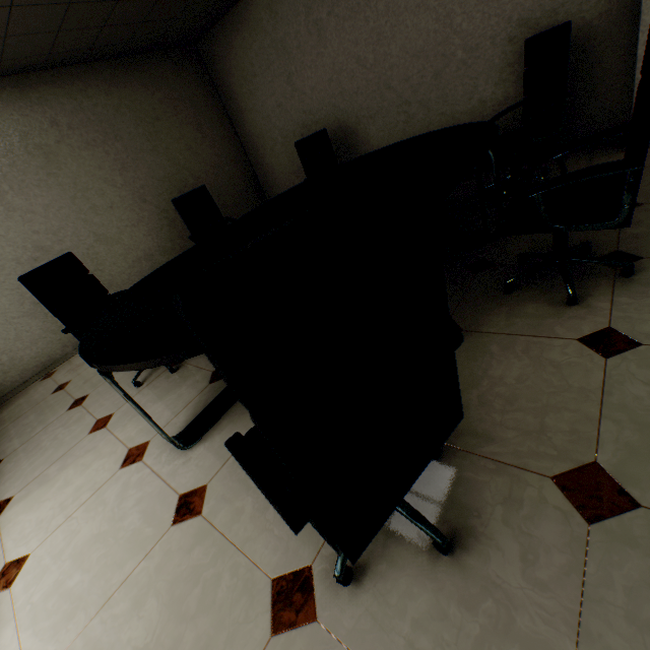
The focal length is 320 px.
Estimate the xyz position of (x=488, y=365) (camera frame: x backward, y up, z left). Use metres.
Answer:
(-1.62, -0.20, -0.81)

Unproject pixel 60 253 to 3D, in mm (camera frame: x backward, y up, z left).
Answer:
(-4219, 929, 3434)

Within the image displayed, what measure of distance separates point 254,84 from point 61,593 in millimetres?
6271

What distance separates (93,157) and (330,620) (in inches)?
222

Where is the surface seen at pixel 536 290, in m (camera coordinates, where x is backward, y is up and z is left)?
(-1.94, 0.20, -1.26)

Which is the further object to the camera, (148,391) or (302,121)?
(302,121)

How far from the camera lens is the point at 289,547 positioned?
1.26 m

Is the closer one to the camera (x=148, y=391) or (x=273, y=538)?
(x=273, y=538)

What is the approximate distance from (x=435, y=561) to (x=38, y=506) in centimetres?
243

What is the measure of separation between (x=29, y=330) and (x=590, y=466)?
5.46m

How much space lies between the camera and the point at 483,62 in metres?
3.50

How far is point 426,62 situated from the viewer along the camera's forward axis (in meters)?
3.78

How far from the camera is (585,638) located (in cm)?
81

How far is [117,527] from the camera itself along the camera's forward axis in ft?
5.49

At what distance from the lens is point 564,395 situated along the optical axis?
135 cm

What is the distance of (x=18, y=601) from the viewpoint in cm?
153

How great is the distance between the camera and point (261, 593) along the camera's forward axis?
46.1 inches

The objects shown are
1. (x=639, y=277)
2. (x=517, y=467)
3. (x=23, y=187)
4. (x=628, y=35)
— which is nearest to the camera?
(x=517, y=467)

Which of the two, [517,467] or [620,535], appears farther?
[517,467]

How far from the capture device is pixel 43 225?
4.07 m

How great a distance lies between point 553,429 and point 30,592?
2462mm

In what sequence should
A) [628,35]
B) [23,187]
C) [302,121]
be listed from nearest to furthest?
1. [628,35]
2. [23,187]
3. [302,121]

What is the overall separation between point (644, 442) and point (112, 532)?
234 centimetres
